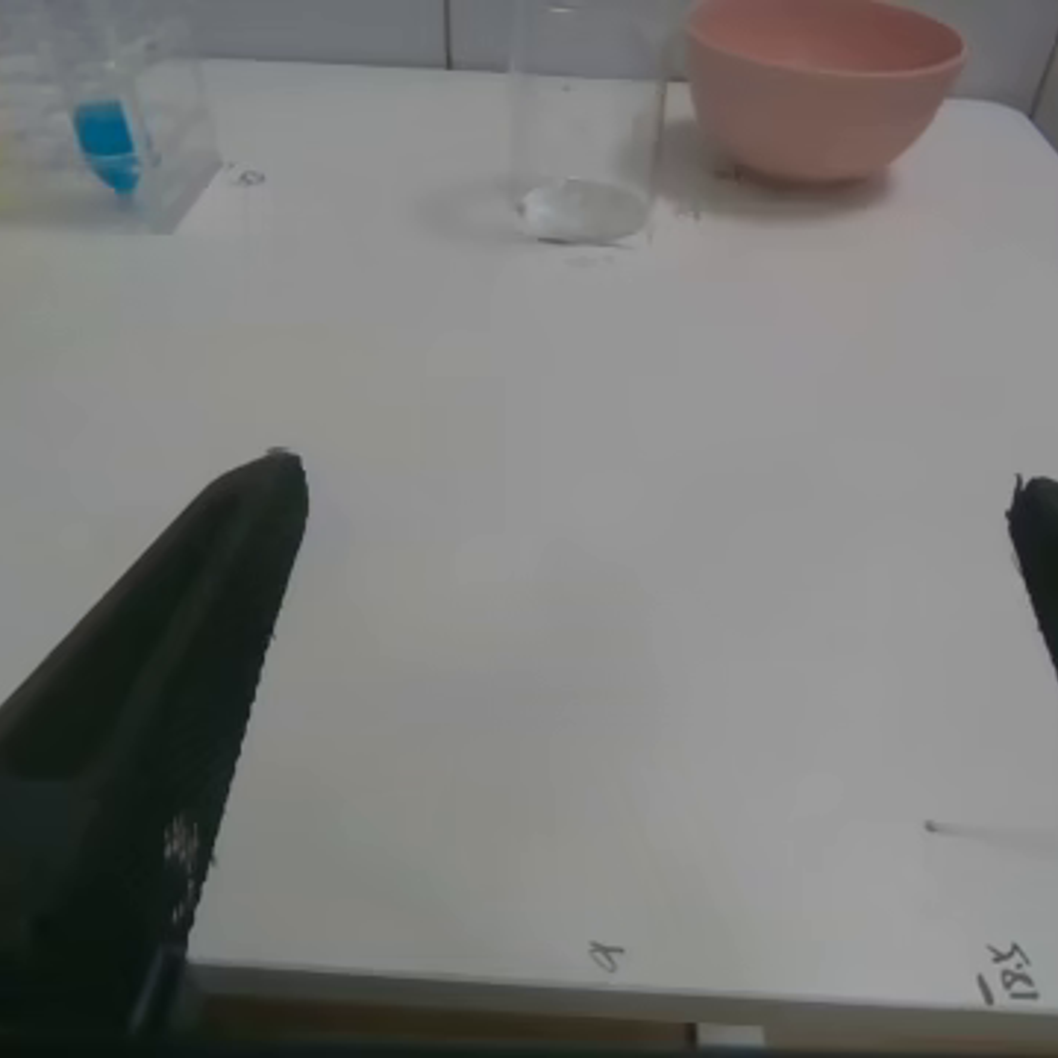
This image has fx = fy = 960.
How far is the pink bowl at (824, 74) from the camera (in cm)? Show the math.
Actual size ≈ 12.6 cm
Edge pixels: (692, 91), (947, 91)
Size in pixels = 947 − 692 = 255 px
Depth = focal length × actual size ÷ size in pixels = 960 × 12.6 ÷ 255 = 47.4 cm
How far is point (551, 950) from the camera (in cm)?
21.5
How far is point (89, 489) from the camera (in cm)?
32.2
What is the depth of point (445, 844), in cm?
23.3
